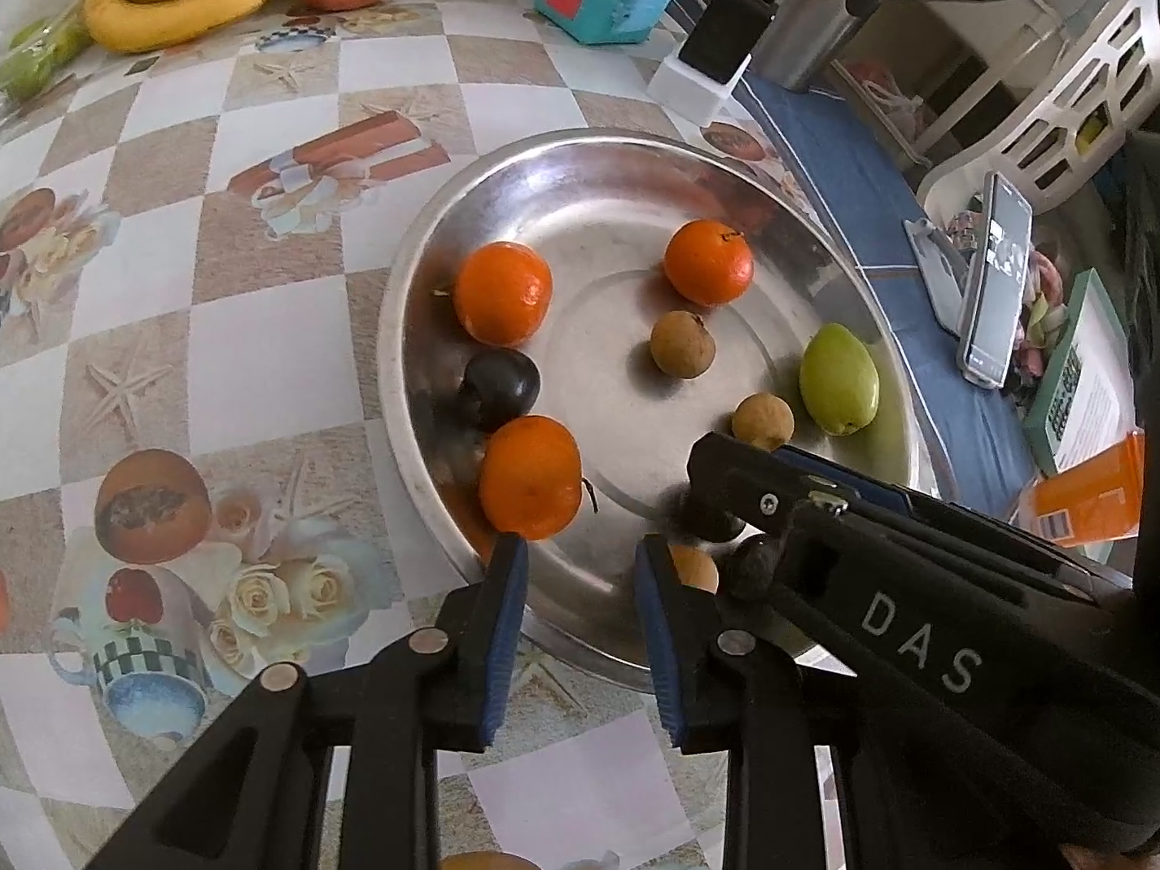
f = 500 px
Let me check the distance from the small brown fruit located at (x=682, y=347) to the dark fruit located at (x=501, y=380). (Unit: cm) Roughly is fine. Approximately 7 centimeters
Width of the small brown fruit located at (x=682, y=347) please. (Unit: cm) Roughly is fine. Approximately 2 centimeters
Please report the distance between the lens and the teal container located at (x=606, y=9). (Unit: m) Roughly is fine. Approximately 0.25 meters
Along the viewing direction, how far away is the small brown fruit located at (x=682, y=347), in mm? Approximately 185 millimeters
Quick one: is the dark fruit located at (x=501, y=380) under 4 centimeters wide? Yes
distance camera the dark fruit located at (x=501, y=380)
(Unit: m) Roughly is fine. Approximately 0.15 meters
